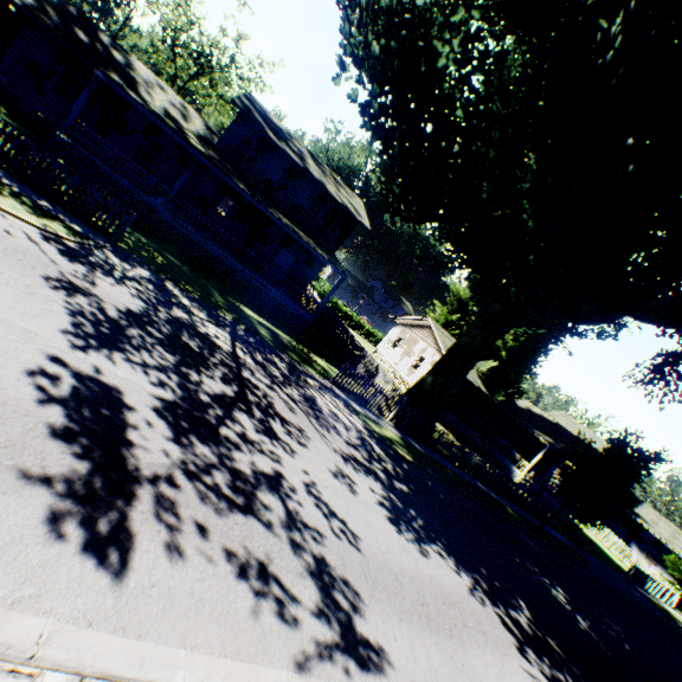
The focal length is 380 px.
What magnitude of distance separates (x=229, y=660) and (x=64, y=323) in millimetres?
6332

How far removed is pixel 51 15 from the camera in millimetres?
19272

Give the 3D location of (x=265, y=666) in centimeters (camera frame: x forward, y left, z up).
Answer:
(441, 86, -371)

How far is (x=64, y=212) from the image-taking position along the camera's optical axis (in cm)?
1204

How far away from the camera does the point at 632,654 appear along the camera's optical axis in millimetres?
14878

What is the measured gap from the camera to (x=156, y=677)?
11.8 feet

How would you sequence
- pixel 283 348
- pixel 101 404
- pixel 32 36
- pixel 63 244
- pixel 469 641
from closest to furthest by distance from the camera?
1. pixel 101 404
2. pixel 469 641
3. pixel 63 244
4. pixel 283 348
5. pixel 32 36

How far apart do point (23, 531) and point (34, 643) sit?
108cm

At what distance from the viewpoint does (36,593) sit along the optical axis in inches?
137

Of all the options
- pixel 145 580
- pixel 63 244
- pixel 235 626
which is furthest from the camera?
pixel 63 244

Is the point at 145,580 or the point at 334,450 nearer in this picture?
the point at 145,580

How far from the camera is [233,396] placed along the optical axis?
966cm

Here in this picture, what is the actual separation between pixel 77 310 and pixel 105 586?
234 inches

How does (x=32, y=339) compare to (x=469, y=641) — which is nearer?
(x=32, y=339)

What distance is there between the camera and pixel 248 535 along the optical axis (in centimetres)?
595

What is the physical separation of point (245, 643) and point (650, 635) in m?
25.6

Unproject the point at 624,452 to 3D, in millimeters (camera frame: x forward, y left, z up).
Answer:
(20067, -14862, -5856)

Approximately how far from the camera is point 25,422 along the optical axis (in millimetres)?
4873

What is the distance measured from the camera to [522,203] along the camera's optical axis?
1523cm

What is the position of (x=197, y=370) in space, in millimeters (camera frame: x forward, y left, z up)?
(9442, 3589, -717)

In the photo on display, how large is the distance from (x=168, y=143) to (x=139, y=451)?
22.4m

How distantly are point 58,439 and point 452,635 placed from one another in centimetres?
780

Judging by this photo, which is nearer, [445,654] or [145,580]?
[145,580]
